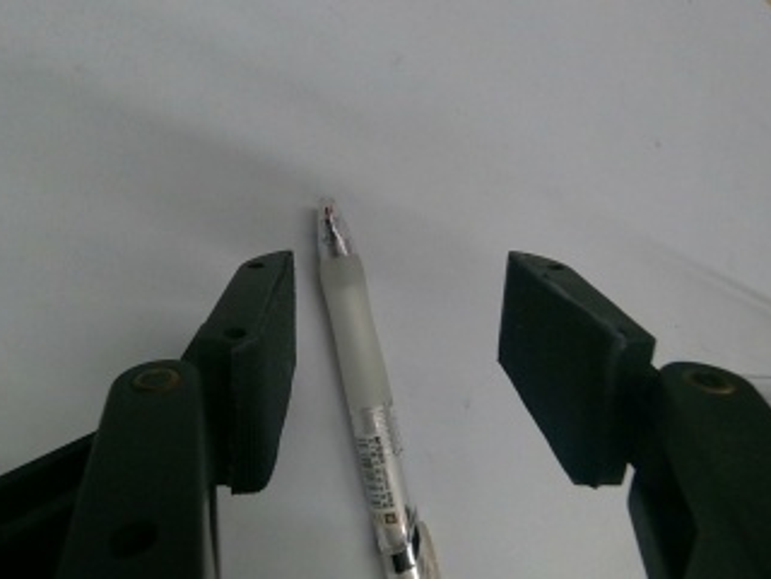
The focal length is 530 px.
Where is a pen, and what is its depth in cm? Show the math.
Position in the image: (369, 399)
Edges: (346, 398), (388, 388)
Apparent span = √((388 − 346)² + (398 − 388)²) = 43 px
True span ≈ 1.1 cm
Distance from the camera = focal length × true span ÷ apparent span = 530 × 1.1 ÷ 43 = 13.6 cm
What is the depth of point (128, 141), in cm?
12.3
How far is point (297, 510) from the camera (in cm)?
13.2
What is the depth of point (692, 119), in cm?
22.4
